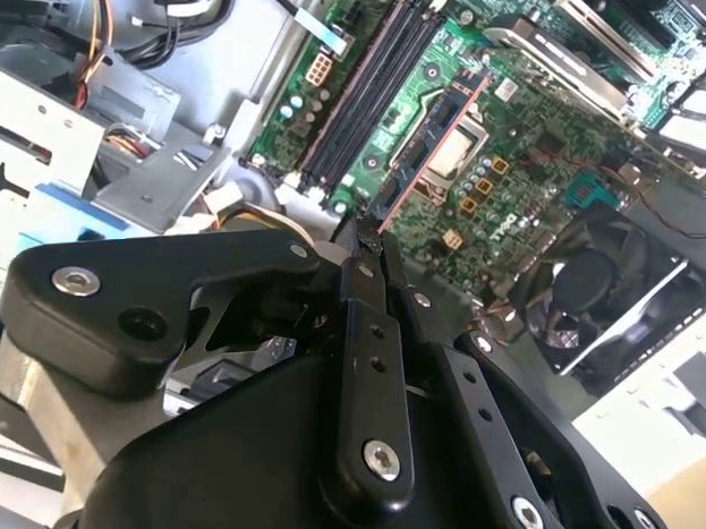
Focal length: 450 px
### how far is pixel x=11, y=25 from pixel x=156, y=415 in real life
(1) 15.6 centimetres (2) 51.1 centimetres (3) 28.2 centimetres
(3) 28.2 centimetres

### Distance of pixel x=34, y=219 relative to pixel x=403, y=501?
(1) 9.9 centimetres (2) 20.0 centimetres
(2) 20.0 centimetres

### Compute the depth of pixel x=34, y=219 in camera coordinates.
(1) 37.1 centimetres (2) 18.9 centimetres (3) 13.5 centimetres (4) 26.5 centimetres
(2) 18.9 centimetres

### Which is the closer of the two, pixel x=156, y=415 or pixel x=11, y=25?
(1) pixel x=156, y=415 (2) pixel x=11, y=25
(1) pixel x=156, y=415

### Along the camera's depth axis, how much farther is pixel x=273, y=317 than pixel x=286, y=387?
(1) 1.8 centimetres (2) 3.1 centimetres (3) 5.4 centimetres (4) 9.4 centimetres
(2) 3.1 centimetres

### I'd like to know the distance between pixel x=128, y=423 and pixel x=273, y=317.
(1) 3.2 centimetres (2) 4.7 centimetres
(2) 4.7 centimetres

